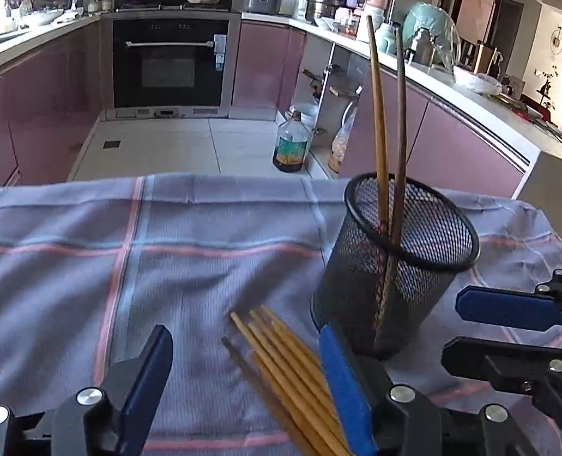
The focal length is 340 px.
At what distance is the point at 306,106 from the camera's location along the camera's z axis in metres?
1.954

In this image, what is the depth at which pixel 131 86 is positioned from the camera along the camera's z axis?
6.439ft

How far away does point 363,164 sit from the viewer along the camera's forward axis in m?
1.348

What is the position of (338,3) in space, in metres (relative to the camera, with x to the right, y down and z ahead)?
(0.377, -1.342, 1.661)

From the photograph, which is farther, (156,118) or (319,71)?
(156,118)

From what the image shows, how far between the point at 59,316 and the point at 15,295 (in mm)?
45

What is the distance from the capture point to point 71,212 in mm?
253

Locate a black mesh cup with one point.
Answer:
(398, 269)

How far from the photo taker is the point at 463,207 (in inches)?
15.90

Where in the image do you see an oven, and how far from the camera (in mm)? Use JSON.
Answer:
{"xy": [172, 62], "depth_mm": 1947}

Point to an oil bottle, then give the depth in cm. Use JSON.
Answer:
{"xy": [289, 147], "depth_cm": 177.1}

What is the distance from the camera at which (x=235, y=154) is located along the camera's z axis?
6.315 feet

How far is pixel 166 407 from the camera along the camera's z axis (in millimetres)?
159

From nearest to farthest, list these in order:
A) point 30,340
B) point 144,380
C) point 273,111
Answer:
point 144,380, point 30,340, point 273,111

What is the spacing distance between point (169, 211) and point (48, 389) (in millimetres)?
182

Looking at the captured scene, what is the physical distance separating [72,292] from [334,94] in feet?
5.547

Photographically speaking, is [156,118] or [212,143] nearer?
[212,143]

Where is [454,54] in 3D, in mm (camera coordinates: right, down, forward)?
(902, -885, 1375)

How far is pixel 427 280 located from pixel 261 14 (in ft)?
7.629

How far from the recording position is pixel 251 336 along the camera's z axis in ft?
0.680
